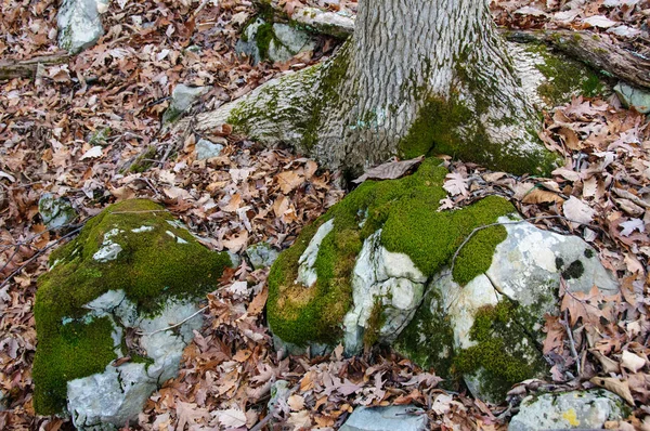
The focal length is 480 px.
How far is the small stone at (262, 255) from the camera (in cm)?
454.7
